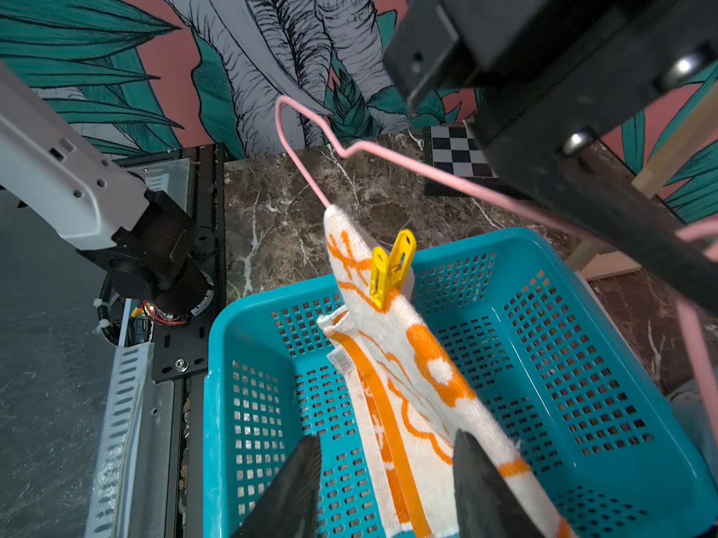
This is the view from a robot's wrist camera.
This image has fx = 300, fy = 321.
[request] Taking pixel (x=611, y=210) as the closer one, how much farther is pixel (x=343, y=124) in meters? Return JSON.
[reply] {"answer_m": 0.546}
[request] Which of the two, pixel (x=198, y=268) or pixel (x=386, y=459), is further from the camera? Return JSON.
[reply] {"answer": "pixel (x=198, y=268)"}
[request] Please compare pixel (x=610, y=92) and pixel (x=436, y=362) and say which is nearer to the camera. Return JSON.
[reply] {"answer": "pixel (x=610, y=92)"}
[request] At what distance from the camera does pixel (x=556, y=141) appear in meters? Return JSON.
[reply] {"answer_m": 0.069}
